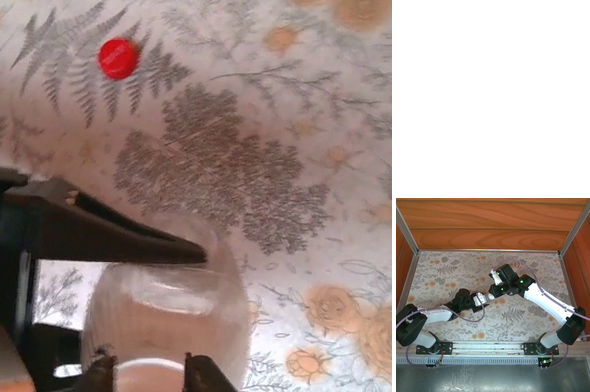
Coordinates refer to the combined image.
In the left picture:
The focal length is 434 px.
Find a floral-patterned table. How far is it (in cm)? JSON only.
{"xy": [363, 187], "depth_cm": 27.3}
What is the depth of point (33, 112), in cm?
35.8
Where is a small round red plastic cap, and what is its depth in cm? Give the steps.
Position in the image: (117, 58)
Edge pixels: (108, 78), (127, 39)
Size in the image = √((127 - 108)² + (78 - 39)²) = 43 px
Actual size ≈ 3.2 cm
Distance from the camera = focal length · actual size / size in the image = 434 · 3.2 / 43 = 32.3 cm
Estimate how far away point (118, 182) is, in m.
0.327
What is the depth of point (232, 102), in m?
0.306
